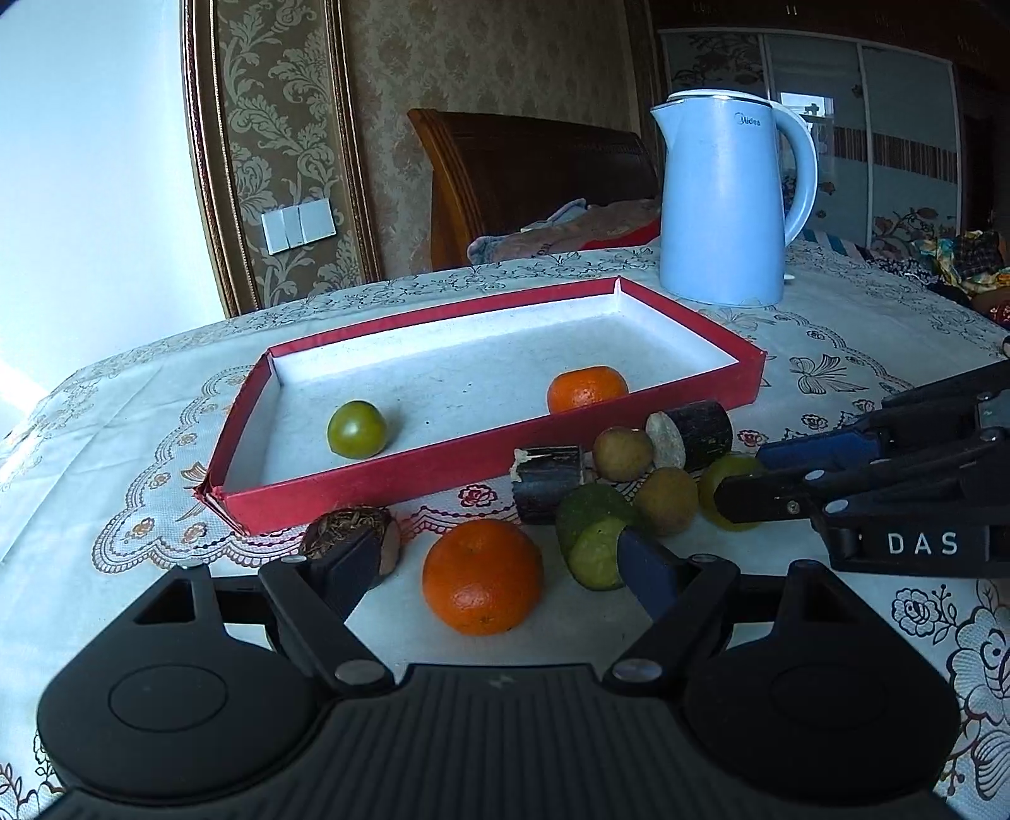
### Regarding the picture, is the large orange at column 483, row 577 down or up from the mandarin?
down

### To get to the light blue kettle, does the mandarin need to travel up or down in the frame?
up

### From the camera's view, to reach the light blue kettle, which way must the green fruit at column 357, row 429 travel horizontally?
right

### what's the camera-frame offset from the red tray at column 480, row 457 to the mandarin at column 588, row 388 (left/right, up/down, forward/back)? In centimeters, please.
5.5 centimetres to the right / 3.5 centimetres up / 1.8 centimetres forward

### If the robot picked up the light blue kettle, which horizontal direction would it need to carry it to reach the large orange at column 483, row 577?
left

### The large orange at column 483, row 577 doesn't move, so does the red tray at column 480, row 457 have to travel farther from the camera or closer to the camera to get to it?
closer

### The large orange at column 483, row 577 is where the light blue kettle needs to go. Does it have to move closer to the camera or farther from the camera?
closer

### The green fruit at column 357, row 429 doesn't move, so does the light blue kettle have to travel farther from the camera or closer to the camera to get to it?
closer

